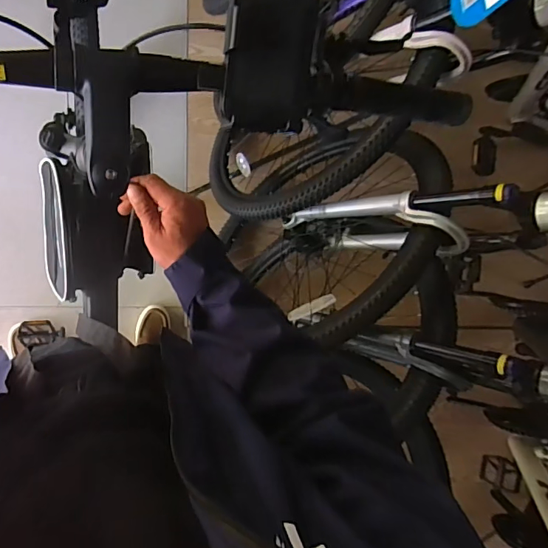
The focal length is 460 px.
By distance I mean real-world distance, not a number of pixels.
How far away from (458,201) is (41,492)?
2.556 ft

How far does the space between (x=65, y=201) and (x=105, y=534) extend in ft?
1.27

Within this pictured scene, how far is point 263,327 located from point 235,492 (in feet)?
0.60

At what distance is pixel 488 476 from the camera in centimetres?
150.5

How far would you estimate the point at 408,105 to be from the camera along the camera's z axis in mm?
471

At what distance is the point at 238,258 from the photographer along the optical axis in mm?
1483

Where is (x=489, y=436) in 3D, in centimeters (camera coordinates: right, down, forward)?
(59.0, 47.1, 149.5)

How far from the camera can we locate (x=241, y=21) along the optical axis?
33.2cm

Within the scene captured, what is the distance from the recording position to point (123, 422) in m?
0.37

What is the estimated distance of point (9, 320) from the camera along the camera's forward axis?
125.1 centimetres

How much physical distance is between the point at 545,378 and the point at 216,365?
0.56 metres

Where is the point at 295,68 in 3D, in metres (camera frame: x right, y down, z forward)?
(0.012, -0.157, 0.359)

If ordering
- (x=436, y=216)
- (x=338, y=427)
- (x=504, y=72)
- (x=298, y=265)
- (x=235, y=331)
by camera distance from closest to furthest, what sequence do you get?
(x=338, y=427)
(x=235, y=331)
(x=436, y=216)
(x=298, y=265)
(x=504, y=72)

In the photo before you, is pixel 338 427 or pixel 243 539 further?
pixel 338 427

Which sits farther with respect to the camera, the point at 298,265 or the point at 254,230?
the point at 254,230

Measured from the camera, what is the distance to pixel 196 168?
136.6 cm

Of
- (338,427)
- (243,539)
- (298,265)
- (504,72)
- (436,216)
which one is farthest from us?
(504,72)

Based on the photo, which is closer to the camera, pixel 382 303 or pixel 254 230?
pixel 382 303

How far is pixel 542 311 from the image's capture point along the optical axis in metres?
1.34

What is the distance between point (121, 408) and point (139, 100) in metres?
1.22

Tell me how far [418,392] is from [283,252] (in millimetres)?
501

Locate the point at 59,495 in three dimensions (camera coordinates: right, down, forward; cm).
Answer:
(-14.4, 14.8, 28.0)

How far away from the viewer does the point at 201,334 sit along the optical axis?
492 millimetres
